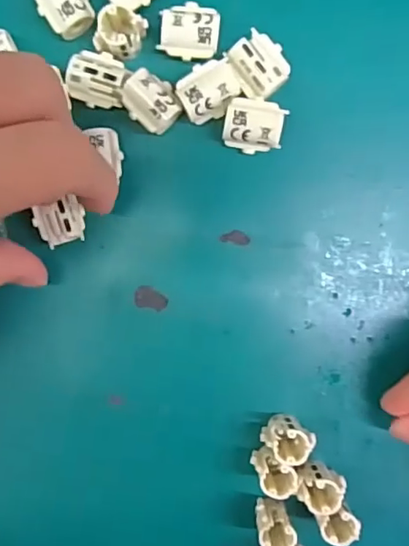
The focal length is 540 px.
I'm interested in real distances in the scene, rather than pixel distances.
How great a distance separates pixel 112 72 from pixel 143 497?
8.56 inches

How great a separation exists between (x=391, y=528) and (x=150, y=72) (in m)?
0.222

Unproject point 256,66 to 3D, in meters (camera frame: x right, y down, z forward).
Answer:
(0.018, -0.076, 0.208)

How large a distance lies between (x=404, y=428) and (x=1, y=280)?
0.160m

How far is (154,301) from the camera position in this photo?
226mm

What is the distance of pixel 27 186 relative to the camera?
142 millimetres

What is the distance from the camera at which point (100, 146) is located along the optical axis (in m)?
0.209

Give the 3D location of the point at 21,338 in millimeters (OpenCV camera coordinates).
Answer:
(-90, 32, 256)

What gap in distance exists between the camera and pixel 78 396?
282 mm

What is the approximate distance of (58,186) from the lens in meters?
0.152

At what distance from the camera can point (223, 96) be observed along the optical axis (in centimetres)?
21.0

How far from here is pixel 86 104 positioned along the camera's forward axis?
21.2 centimetres

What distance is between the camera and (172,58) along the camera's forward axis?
21.3 centimetres

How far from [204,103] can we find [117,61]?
0.038 meters

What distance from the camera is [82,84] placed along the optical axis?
207 millimetres

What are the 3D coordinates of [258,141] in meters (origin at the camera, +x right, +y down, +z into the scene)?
(0.020, -0.050, 0.213)
